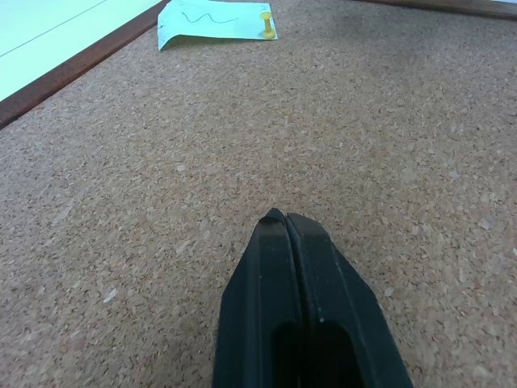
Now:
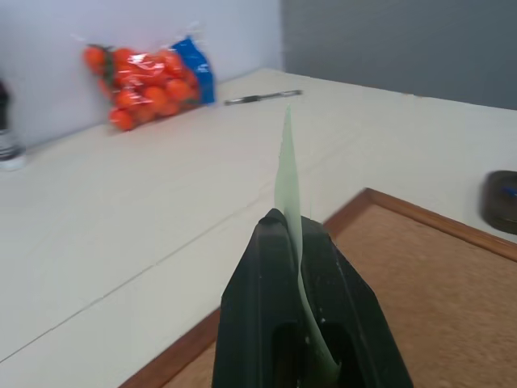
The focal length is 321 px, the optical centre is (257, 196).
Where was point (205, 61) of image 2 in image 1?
out of view
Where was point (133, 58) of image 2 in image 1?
out of view
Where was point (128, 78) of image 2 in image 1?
out of view
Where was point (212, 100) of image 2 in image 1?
out of view
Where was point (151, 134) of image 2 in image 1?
out of view
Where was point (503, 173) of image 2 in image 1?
out of view
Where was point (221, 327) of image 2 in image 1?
on the gripper
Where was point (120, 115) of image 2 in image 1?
out of view
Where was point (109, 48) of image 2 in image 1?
out of view
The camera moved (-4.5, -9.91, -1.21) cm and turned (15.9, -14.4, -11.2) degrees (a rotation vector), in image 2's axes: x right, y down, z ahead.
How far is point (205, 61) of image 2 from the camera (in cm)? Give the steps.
Same point in image 1: out of view, so can't triangulate
Estimated depth: about 58.0 cm
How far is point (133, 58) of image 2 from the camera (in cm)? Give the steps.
Same point in image 1: out of view, so can't triangulate
Estimated depth: about 51.8 cm
